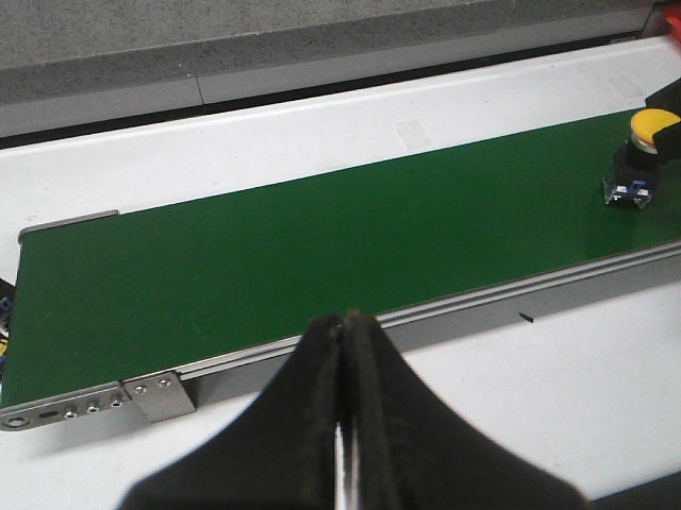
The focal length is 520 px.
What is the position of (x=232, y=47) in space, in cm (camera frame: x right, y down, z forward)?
(-11.6, -19.7, 55.9)

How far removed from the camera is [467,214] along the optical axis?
428mm

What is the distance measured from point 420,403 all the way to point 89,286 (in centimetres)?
36.8

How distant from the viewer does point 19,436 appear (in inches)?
15.33

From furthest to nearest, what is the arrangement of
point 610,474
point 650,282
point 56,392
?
point 650,282 → point 610,474 → point 56,392

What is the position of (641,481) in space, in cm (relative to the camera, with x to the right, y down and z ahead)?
(21.0, 17.5, 36.7)

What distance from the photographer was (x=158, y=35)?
55.3 cm

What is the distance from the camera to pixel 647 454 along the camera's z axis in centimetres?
37.8

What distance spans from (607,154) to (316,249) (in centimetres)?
27.5

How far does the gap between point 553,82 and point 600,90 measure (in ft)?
0.180

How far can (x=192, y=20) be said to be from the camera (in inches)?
22.46

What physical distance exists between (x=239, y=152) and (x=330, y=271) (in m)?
0.242

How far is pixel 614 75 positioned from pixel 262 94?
1.437ft

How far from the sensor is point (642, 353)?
1.398 ft

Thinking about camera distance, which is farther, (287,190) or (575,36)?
(575,36)

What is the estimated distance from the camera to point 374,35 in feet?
1.935

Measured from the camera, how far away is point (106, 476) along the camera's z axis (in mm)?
371

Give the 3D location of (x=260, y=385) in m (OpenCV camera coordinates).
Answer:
(-0.064, 0.121, 0.413)

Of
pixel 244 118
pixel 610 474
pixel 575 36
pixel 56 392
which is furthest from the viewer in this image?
pixel 575 36

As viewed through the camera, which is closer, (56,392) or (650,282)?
(56,392)

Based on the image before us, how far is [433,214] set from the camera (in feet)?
1.408

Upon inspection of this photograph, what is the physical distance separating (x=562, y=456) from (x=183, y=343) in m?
0.281

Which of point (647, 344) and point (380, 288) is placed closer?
point (380, 288)
